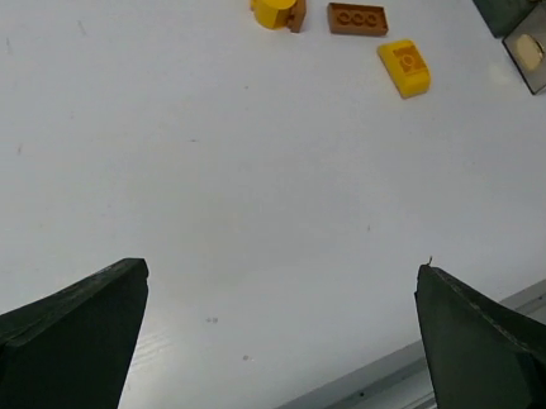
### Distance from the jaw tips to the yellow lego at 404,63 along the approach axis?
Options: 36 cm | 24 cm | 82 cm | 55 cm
36 cm

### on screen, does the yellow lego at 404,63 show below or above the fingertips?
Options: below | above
above

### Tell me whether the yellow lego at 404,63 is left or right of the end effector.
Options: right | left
right

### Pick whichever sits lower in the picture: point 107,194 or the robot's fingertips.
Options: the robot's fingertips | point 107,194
the robot's fingertips

